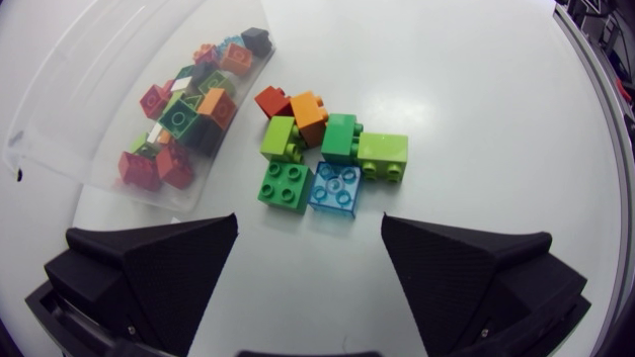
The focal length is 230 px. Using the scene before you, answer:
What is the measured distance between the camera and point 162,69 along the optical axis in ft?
0.398

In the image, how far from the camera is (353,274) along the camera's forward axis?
0.475ft

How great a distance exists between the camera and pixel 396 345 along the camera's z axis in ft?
0.388

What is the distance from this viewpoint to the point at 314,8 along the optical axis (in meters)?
0.272

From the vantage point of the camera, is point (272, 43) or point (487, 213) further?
point (272, 43)

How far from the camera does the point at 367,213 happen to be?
0.157m

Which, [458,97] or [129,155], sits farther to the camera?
[458,97]

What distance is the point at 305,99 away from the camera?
6.59 inches

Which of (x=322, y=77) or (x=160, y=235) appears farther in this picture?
(x=322, y=77)

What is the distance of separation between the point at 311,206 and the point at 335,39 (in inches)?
7.71

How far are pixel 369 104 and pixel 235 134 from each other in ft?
0.429

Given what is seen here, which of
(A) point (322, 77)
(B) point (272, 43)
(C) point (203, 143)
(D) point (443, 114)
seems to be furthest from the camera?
(B) point (272, 43)

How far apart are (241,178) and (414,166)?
143 millimetres

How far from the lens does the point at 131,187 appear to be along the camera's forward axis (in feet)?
0.407

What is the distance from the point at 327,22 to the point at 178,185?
0.261 meters

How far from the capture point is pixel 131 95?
0.105 m

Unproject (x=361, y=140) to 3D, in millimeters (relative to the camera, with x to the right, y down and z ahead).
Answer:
(28, -24, 144)

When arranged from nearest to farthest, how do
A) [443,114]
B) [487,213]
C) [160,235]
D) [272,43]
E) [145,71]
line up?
[160,235] < [145,71] < [487,213] < [443,114] < [272,43]

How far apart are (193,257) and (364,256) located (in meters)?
0.112

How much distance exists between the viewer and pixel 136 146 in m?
0.121

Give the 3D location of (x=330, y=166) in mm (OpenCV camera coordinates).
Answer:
(9, -8, 155)

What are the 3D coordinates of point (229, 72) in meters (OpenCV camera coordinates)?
(-0.084, -0.101, 0.191)

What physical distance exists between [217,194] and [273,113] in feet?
0.297
